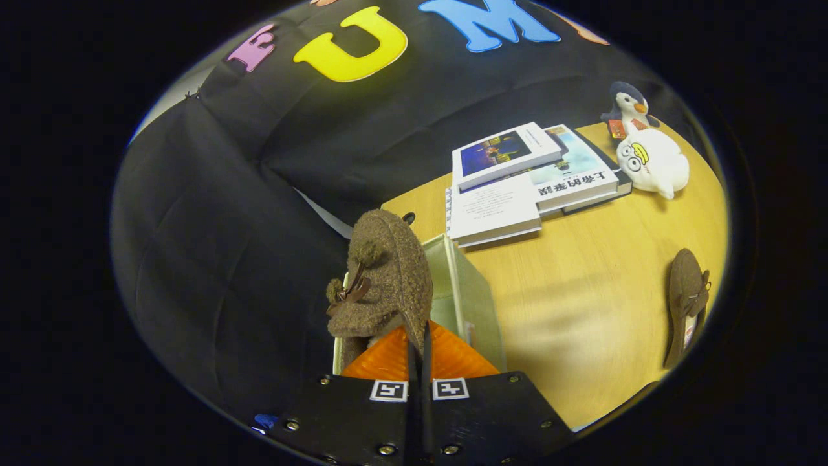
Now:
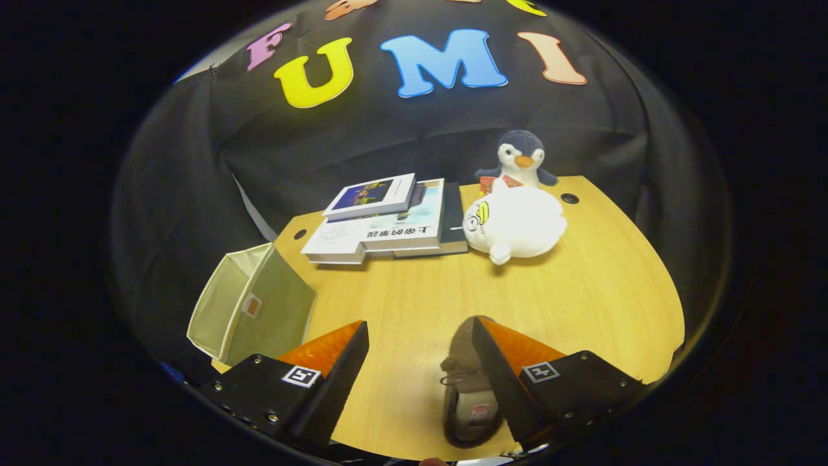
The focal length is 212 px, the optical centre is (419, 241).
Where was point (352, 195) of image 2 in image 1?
[478, 156]
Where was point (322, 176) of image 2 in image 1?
[406, 150]
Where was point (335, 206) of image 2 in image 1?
[464, 171]
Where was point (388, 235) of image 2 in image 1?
[567, 188]
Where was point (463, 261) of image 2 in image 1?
[631, 202]
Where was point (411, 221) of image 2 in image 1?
[577, 169]
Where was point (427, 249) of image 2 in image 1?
[605, 196]
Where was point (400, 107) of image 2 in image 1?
[473, 62]
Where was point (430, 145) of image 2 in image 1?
[521, 96]
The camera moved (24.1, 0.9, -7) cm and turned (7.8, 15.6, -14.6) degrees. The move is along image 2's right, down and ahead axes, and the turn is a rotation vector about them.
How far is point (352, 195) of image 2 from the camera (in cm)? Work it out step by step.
Same point in image 1: (478, 156)
Lens distortion: too large to triangulate
Estimated depth ≈ 56.7 cm
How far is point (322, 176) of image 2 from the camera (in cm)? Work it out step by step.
Same point in image 1: (406, 150)
Lens distortion: too large to triangulate
Estimated depth ≈ 74.2 cm
